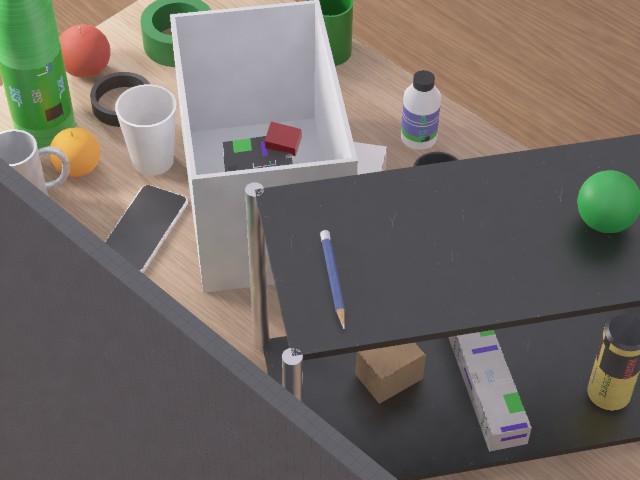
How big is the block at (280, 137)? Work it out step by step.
Actual span ≈ 4.2 cm
Edges: (267, 134), (299, 143)
Span in pixels = √((299 − 267)² + (143 − 134)²) = 33 px
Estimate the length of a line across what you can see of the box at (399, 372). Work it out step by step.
Actual span ≈ 8.0 cm
Edges: (359, 379), (423, 368)
Span in pixels = √((423 − 359)² + (379 − 368)²) = 65 px
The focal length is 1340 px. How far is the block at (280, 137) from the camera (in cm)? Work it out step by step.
Distance from the camera = focal length × actual span / span in pixels = 1340 × 4.2 / 33 = 170.5 cm
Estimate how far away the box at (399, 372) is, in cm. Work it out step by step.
Distance from the camera = focal length × actual span / span in pixels = 1340 × 8.0 / 65 = 164.9 cm
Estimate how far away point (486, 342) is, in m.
1.645
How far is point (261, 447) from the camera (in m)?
1.202
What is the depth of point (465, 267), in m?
1.405
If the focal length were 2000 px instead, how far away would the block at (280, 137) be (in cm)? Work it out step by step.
Distance from the camera = focal length × actual span / span in pixels = 2000 × 4.2 / 33 = 254.5 cm
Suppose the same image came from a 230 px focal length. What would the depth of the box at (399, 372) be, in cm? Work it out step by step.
Distance from the camera = focal length × actual span / span in pixels = 230 × 8.0 / 65 = 28.3 cm
